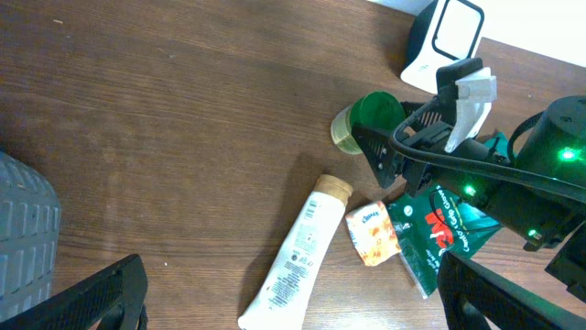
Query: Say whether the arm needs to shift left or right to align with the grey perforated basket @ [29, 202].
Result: Left
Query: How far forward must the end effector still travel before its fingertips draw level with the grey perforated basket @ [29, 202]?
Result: 0.117 meters
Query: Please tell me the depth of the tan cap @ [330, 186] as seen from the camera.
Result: 0.372 meters
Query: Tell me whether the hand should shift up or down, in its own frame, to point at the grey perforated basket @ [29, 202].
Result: Down
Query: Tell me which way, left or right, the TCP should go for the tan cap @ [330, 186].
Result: Right
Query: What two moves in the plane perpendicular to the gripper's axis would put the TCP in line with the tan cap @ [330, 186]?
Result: 0.047 meters right, 0.115 meters down
